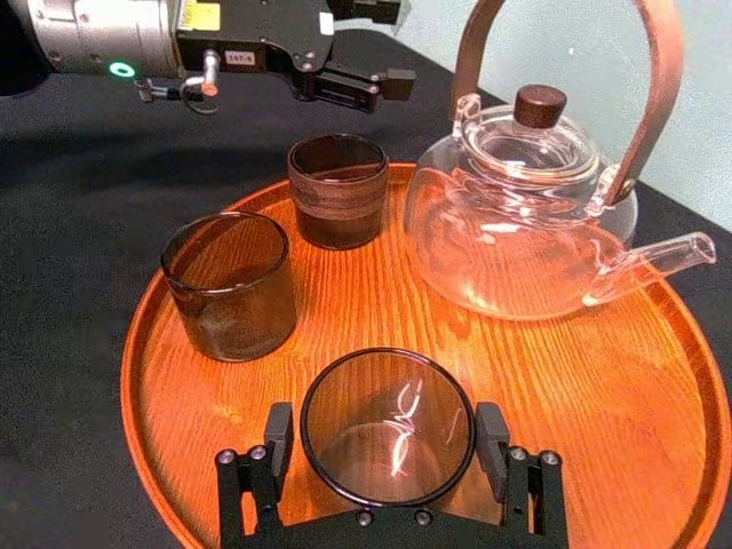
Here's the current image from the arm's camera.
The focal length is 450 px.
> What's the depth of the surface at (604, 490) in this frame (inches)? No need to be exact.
8 inches
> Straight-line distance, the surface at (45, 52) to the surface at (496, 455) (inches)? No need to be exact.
13 inches
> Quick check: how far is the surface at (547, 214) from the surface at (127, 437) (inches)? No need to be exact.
9 inches
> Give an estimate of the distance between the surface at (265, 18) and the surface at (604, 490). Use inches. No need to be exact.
13 inches
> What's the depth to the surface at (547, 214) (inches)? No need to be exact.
9 inches
